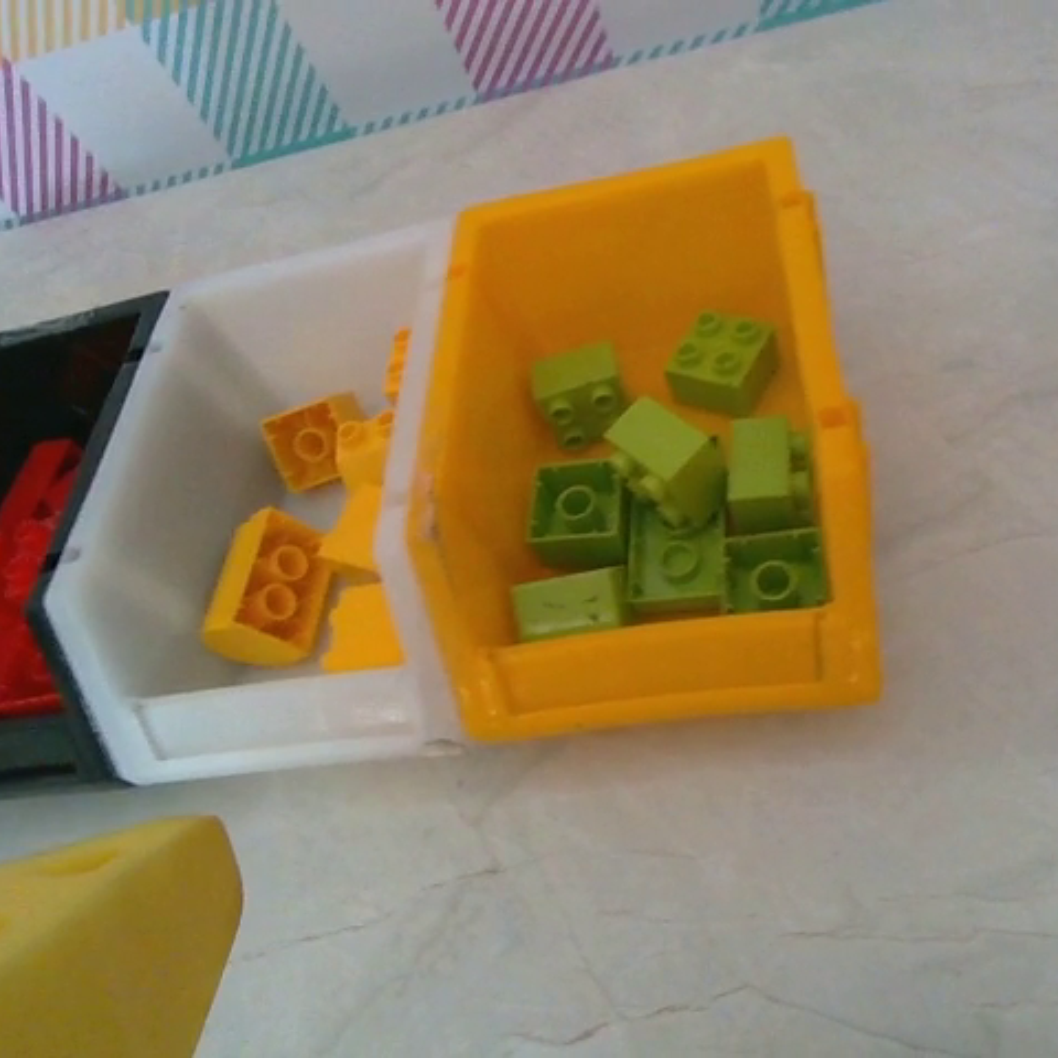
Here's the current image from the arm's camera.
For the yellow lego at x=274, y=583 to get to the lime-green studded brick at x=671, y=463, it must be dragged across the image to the right.
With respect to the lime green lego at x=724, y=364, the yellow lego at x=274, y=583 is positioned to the left in the frame.
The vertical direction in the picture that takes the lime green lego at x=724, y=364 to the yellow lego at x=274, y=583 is down.
